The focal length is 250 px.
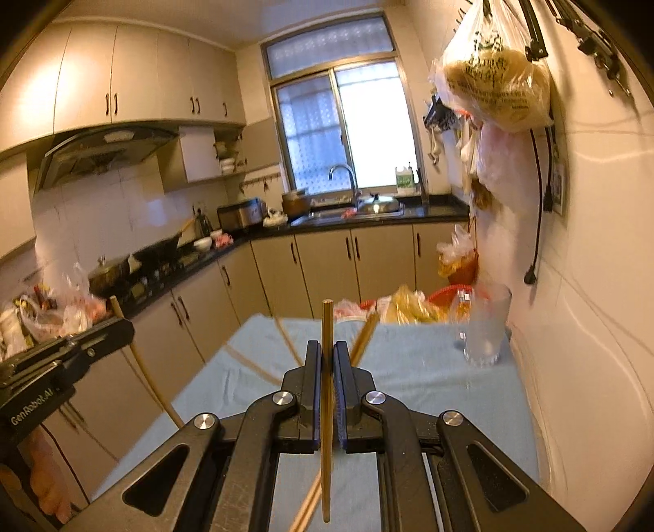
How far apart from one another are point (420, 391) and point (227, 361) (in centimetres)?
44.4

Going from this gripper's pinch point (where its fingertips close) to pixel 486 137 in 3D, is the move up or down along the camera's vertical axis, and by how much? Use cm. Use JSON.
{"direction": "up", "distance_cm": 38.3}

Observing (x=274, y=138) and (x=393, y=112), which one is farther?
(x=274, y=138)

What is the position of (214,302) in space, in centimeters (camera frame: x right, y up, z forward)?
(-63.2, -12.0, 137.4)

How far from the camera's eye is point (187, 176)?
1.405 meters

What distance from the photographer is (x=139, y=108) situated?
85.3 cm

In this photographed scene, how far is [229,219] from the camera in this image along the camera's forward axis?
65.18 inches

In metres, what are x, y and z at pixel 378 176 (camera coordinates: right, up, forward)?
(0.454, 0.846, 1.865)

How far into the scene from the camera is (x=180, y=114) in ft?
3.779

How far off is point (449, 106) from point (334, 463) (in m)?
0.754

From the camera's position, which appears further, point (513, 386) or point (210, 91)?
point (210, 91)

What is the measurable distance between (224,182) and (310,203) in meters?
0.891

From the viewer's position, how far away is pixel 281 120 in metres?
1.871

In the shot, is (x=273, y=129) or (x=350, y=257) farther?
(x=273, y=129)

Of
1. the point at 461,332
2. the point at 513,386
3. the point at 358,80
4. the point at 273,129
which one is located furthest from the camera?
the point at 273,129

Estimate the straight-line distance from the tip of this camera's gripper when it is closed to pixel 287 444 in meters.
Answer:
0.068

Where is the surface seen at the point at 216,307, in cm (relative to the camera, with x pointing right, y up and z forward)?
(-62.6, -15.1, 139.4)

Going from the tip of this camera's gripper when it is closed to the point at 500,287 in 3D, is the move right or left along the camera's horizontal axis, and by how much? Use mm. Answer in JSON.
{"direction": "right", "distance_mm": 336}

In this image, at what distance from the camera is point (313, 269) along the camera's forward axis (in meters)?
1.663

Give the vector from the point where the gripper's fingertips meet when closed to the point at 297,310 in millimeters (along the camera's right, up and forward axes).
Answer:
(-186, -178, 1741)

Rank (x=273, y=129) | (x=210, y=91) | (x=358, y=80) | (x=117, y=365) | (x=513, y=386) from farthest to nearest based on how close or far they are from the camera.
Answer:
1. (x=273, y=129)
2. (x=358, y=80)
3. (x=210, y=91)
4. (x=117, y=365)
5. (x=513, y=386)

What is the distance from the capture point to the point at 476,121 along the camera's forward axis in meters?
0.487

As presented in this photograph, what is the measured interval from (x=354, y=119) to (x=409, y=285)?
4.520 feet

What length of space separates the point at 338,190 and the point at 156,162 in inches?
59.42

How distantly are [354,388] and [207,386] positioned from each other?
0.531m

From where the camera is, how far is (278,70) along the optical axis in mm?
1646

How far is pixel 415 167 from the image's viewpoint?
5.601 feet
